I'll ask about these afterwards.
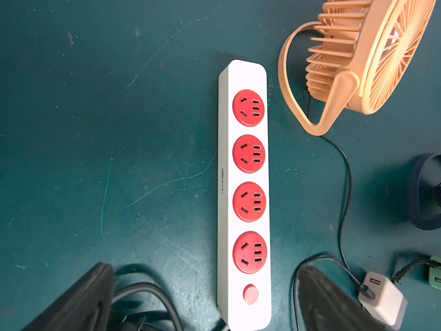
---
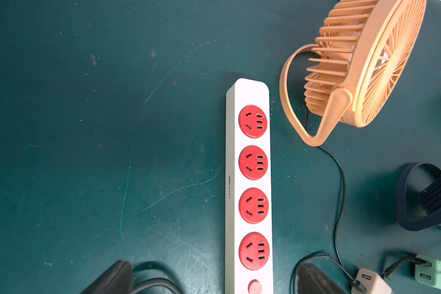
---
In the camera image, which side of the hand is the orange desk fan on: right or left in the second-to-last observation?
right

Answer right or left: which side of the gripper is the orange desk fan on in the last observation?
right

